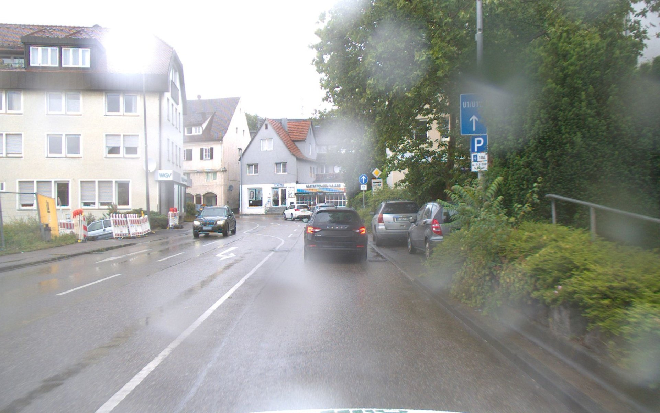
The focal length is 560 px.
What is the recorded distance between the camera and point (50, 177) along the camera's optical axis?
122 ft

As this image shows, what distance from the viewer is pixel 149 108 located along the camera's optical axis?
3823cm

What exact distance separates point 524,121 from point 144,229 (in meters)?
26.6

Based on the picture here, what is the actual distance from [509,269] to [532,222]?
1.38 m

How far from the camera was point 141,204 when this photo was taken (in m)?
38.1

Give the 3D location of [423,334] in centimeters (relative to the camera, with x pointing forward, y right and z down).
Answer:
(666, 105, 150)

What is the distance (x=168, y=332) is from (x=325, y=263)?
8147 millimetres

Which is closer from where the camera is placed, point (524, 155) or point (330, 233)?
point (524, 155)

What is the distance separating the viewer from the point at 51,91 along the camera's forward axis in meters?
37.0

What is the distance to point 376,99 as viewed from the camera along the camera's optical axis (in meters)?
18.6

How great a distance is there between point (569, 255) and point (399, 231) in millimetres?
15038

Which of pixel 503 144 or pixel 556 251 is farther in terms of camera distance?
pixel 503 144

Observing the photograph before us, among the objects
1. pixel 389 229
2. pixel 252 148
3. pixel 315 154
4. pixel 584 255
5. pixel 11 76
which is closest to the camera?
pixel 584 255

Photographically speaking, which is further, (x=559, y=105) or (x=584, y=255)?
(x=559, y=105)

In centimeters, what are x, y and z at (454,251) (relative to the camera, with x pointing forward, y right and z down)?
(911, 196, 76)

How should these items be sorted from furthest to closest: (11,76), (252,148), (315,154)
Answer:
(315,154), (252,148), (11,76)

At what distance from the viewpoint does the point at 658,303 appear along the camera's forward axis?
401 cm

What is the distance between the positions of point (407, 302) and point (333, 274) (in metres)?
3.51

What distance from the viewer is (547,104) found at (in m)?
9.28

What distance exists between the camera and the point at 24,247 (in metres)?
19.3

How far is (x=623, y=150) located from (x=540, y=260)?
158 inches

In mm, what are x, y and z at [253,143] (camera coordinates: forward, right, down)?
(70693, -10372, -7249)

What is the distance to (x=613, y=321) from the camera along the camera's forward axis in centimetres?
467
